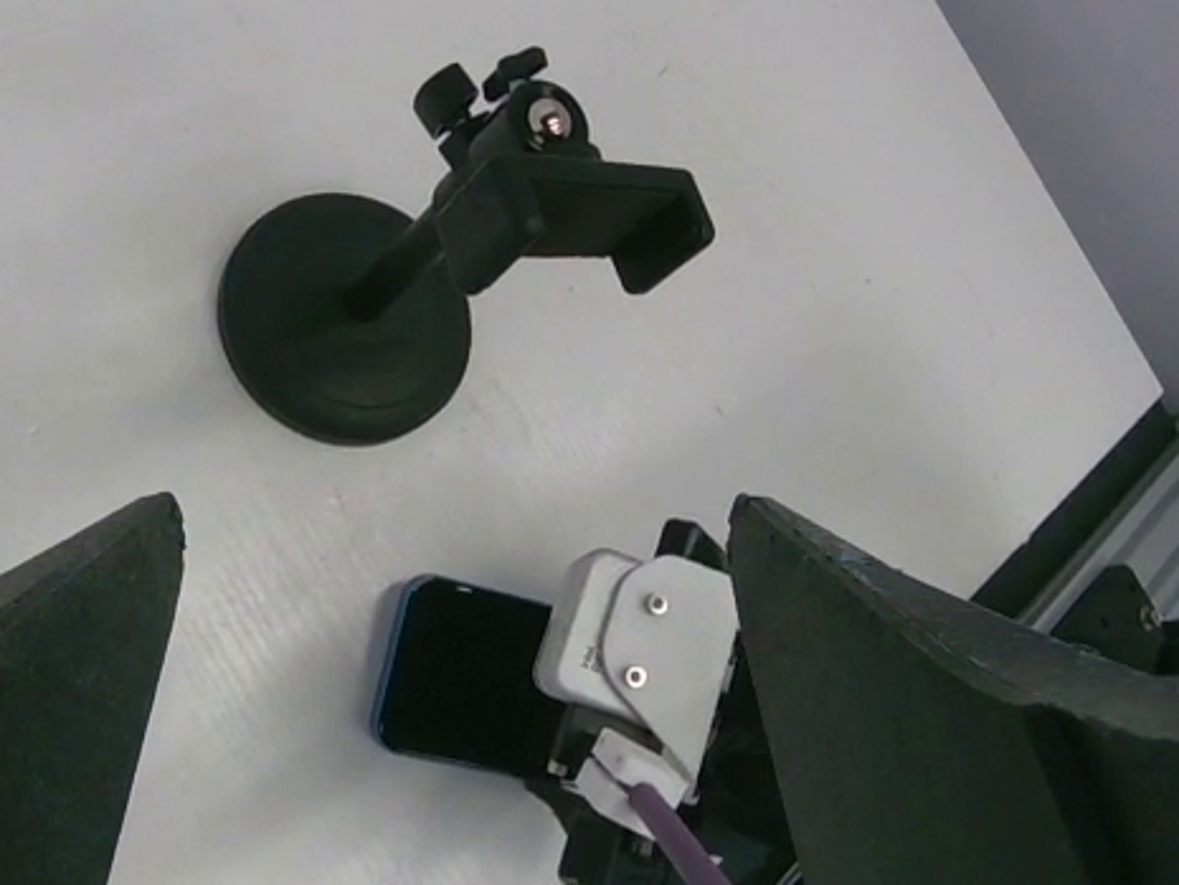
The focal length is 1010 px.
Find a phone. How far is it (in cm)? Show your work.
Pixel: (455, 693)
Edges: (456, 760), (494, 592)
Apparent size = sqrt((494 - 456)^2 + (760 - 592)^2) = 172 px
Real size ≈ 6.7 cm
Distance = focal length * real size / apparent size = 1010 * 6.7 / 172 = 39.3 cm
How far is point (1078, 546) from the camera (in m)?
0.615
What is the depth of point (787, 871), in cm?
45.9
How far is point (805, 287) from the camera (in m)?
0.560
